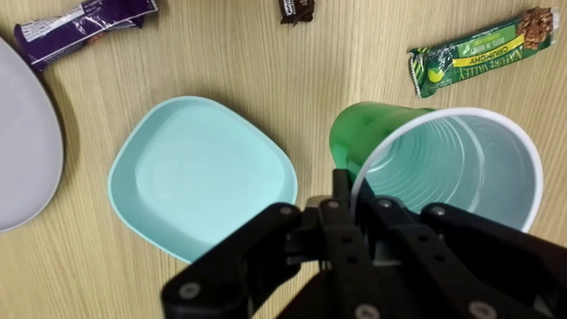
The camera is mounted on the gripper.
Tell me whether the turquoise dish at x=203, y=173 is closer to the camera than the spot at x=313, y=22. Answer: no
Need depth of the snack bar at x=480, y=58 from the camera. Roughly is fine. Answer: 32 centimetres
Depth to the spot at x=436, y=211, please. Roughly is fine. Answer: 12 centimetres
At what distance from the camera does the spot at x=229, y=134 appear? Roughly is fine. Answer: 36 centimetres
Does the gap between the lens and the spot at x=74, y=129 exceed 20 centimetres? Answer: yes
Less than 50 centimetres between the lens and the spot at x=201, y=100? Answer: yes
